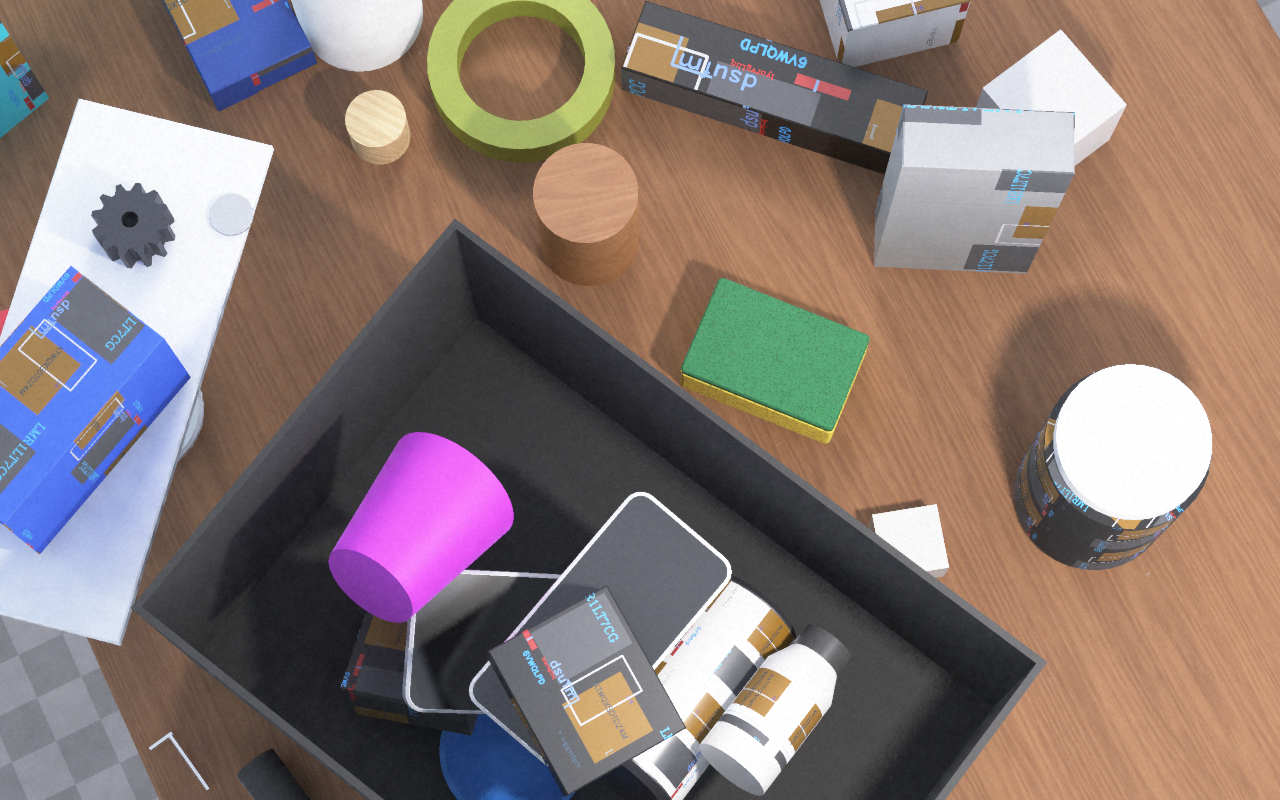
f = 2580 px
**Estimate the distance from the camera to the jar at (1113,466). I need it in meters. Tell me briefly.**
Maybe 1.3 metres.

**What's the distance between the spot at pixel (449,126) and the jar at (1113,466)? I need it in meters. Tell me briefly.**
Looks like 0.5 metres.

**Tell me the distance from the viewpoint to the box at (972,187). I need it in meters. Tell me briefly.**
Somewhere near 1.4 metres.

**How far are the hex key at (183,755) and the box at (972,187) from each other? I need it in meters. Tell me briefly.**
0.5 metres or so.

